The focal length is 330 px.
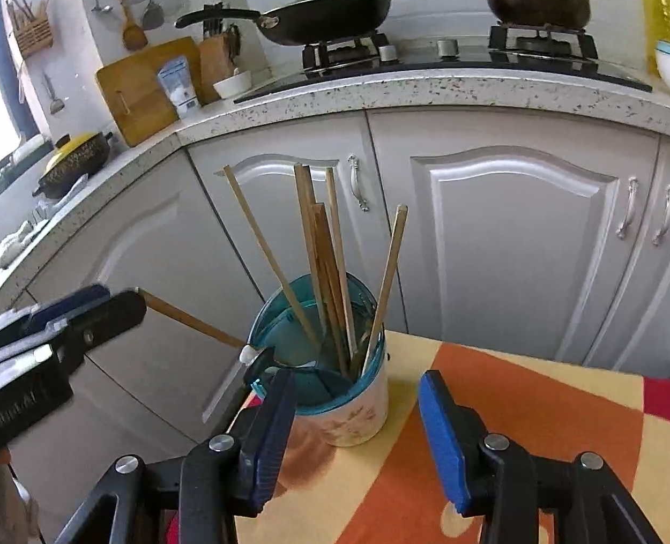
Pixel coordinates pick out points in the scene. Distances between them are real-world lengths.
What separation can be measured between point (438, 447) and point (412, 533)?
224 millimetres

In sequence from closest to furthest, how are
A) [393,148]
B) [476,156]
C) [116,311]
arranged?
[116,311], [476,156], [393,148]

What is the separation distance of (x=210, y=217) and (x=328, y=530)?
29.00 inches

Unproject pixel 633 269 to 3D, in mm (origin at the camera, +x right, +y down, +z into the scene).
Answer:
(505, -16, 391)

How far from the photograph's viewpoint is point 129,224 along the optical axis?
59.0 centimetres

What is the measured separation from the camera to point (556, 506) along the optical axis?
5.4 cm

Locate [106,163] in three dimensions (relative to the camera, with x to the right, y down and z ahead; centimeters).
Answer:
(-68.3, -33.4, 77.6)

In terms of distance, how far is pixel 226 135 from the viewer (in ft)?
1.97

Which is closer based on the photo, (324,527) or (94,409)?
(324,527)

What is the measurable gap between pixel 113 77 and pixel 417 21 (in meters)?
0.88

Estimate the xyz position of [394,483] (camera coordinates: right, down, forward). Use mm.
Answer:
(55, 200, 263)

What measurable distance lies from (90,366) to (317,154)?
61.5 centimetres

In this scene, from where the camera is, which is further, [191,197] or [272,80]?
[272,80]

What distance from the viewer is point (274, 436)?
0.292ft

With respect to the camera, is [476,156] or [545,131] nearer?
[545,131]

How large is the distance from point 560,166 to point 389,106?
259 mm

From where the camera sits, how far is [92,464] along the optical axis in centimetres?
50.6

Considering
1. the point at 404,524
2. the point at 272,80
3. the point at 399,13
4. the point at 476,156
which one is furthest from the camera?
the point at 272,80

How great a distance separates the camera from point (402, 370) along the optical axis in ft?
1.18

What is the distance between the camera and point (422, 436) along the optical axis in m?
0.29

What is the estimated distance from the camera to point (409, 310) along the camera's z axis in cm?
73.9

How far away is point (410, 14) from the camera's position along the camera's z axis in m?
0.72

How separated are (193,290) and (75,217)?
36.7 centimetres
